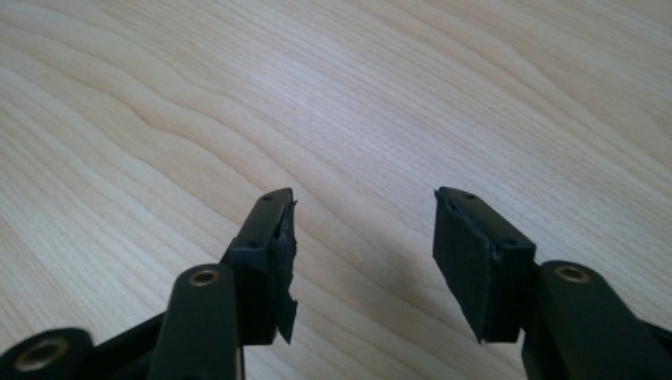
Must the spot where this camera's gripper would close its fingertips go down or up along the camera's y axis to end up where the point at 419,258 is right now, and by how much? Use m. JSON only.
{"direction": "down", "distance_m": 0.020}

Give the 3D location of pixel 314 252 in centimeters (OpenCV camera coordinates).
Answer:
(-0.8, 2.4, 13.3)

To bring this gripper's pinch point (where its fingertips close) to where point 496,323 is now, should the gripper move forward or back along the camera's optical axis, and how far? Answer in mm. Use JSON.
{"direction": "back", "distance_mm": 41}

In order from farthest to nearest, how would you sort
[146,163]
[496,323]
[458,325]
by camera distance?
[146,163] > [458,325] > [496,323]

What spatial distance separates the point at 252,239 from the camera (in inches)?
2.81

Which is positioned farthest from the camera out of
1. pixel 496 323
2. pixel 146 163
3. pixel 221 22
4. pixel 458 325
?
pixel 221 22

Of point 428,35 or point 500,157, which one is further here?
point 428,35

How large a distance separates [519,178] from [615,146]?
4.3 centimetres

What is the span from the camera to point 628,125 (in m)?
0.143

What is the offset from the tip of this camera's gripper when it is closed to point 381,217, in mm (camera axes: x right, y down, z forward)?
(9, 5, 24)

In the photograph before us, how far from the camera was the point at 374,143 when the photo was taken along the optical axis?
5.77 inches

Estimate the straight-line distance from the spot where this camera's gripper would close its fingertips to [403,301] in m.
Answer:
0.040

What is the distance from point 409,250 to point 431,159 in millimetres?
40

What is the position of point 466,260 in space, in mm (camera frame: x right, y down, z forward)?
(30, 16, 79)

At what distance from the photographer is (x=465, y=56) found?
158mm

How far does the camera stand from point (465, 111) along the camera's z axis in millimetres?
149

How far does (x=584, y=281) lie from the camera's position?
0.209ft

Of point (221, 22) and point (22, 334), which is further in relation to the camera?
point (221, 22)

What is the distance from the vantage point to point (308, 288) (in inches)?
5.08

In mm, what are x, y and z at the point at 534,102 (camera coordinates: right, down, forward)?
(87, -38, 149)

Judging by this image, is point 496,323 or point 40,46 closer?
point 496,323

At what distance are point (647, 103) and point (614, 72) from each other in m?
0.019

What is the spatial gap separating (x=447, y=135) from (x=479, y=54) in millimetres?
45

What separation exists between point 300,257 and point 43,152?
0.129 meters

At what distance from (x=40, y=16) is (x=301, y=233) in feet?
0.616

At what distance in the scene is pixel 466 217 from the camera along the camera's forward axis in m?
0.081

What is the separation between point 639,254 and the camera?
12.7 cm
